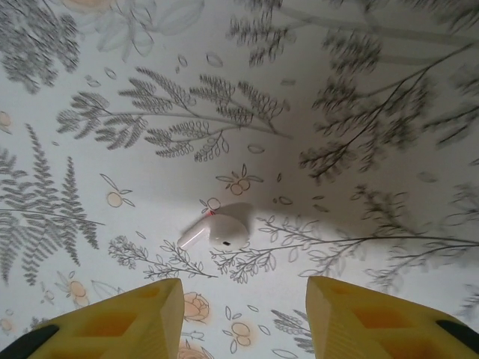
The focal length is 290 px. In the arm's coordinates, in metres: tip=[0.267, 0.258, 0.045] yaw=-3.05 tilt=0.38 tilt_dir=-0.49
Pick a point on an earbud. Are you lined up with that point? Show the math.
Earbud: at (227, 235)
Where the gripper would land: (268, 245)
Offset right in the picture: about -0.018 m
Offset up in the picture: about 0.004 m
Picture right, in the arm's axes = (cos(yaw), sin(yaw)) = (cos(-3.05), sin(-3.05)) = (-0.996, -0.091)
Picture up, in the arm's axes = (-sin(yaw), cos(yaw)) = (0.091, -0.996)
Move = offset right * picture right + offset up * picture up = -0.018 * (-0.996, -0.091) + 0.004 * (0.091, -0.996) = (0.018, -0.002) m
New position = tip + move = (0.267, 0.258) + (0.018, -0.002) = (0.285, 0.256) m
Distance to move = sqrt(0.018^2 + (-0.002)^2) = 0.018 m
Lined up (within 0.02 m)? 0.018 < 0.02, so yes
